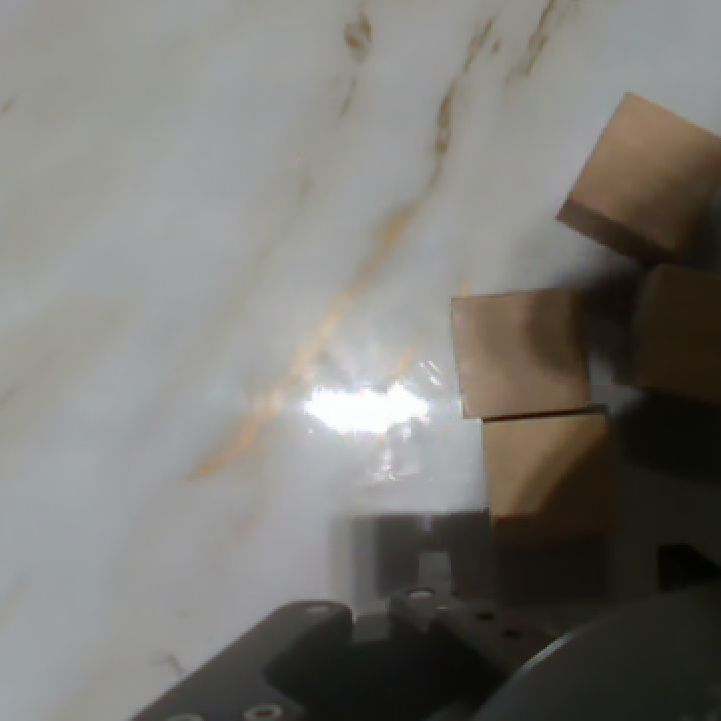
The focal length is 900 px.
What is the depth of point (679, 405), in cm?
24.4
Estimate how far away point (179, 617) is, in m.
0.252
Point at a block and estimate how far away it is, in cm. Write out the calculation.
Position in the image: (517, 343)
Opposite edges: (457, 360), (581, 347)
Span in the image = sqrt((581 - 457)**2 + (360 - 347)**2) = 125 px
Real span ~ 3.0 cm
Distance = focal length * real span / span in the image = 900 * 3.0 / 125 = 21.6 cm
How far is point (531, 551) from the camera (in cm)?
24.6
